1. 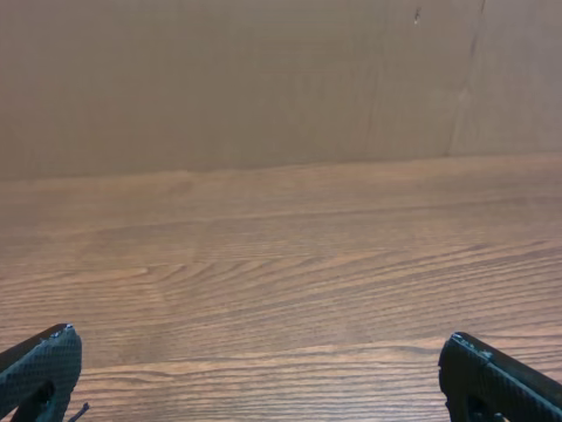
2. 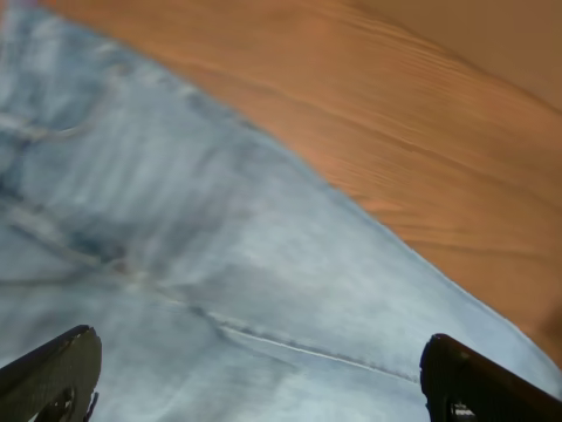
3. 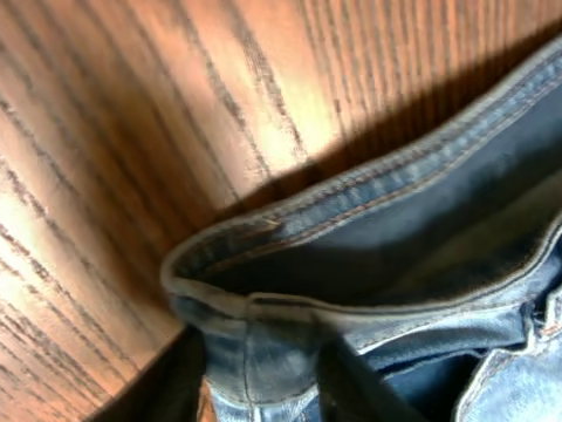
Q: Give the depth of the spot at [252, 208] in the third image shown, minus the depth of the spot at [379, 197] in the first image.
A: -44.0 cm
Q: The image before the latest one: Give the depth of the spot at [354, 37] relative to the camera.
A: About 51.8 cm
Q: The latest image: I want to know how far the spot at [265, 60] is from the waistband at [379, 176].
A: About 3.7 cm
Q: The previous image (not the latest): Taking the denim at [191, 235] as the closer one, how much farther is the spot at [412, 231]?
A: About 12.1 cm
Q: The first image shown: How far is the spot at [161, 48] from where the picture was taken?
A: About 51.3 cm
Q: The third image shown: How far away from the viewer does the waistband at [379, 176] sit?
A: About 9.1 cm
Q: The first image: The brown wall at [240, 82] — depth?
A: About 55.2 cm
